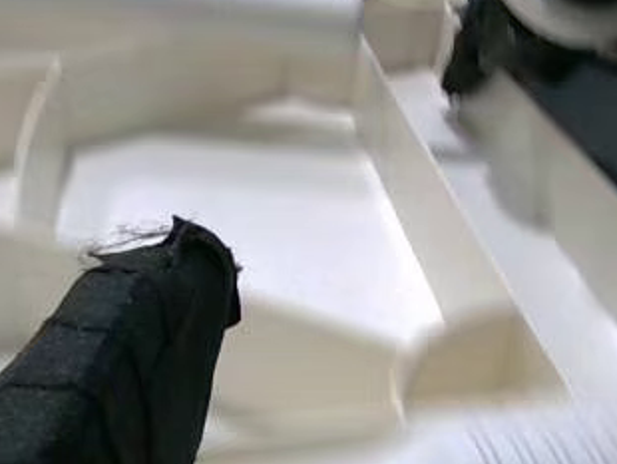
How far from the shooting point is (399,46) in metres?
0.421

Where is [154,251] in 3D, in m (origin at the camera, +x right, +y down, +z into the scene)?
(-0.016, 0.002, 0.091)

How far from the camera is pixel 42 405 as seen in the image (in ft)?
0.225

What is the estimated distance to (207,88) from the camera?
374 mm

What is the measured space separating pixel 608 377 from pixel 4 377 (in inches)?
8.40

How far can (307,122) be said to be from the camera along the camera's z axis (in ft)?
1.249

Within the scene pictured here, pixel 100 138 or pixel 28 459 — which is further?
pixel 100 138

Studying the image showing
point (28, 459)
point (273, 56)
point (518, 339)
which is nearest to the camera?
point (28, 459)

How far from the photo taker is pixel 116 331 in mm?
77

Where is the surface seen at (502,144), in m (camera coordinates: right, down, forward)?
(0.085, -0.039, 0.350)

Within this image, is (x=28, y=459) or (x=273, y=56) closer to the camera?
(x=28, y=459)

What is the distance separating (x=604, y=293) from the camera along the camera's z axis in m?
0.277

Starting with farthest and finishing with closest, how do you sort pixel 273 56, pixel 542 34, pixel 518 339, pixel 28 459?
pixel 273 56 > pixel 542 34 > pixel 518 339 > pixel 28 459

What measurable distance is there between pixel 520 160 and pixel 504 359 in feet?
0.483

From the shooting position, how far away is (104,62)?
13.38 inches

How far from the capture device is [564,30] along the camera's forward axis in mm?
290

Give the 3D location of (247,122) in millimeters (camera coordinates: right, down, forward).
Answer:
(-27, -50, 373)

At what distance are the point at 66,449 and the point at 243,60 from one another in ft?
1.073

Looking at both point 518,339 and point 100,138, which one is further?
point 100,138

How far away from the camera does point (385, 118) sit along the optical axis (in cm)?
34.7

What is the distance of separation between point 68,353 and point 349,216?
249mm

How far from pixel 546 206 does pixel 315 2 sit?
0.482 ft

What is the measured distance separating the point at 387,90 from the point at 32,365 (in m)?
0.291
